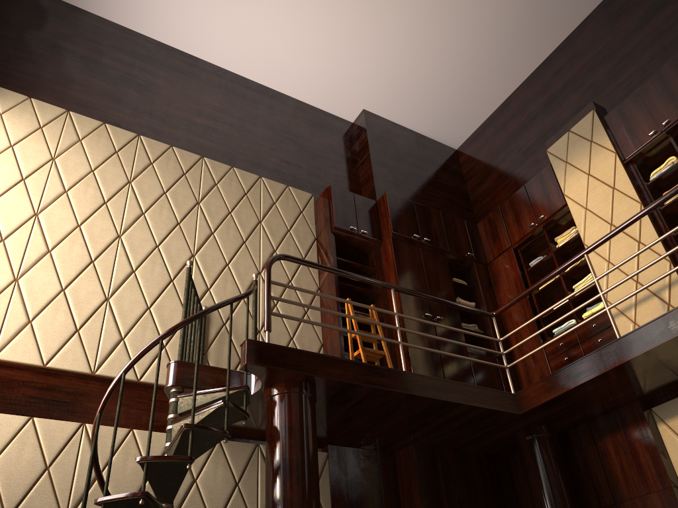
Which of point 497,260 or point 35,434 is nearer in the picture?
point 35,434

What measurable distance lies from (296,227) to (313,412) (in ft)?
8.21

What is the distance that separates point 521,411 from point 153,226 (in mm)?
3238

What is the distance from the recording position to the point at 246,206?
5.54 metres

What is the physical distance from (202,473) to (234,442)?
0.32 metres

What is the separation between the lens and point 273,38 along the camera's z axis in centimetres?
632

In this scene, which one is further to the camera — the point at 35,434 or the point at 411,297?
the point at 411,297

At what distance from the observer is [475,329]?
5716mm

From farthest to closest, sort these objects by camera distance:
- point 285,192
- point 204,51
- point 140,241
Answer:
point 204,51 → point 285,192 → point 140,241

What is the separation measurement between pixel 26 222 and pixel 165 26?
9.38 ft

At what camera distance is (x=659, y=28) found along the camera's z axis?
18.1ft

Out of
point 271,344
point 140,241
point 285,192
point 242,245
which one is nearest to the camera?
point 271,344

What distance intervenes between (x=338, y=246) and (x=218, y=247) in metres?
1.22

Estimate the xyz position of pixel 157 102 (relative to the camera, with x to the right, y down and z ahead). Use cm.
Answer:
(-177, -147, 572)

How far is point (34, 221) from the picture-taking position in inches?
171

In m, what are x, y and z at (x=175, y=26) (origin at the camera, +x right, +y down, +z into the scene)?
(-1.71, -2.38, 6.13)

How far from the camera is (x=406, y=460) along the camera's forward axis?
15.4ft

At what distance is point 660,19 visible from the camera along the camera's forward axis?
5.54 metres

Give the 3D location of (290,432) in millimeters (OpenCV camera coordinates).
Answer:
(-278, 1035, 3405)

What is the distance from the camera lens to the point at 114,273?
4426 millimetres

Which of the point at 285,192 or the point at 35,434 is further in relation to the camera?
the point at 285,192

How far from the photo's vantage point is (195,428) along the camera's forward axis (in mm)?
3048

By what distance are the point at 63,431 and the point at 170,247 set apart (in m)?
1.69
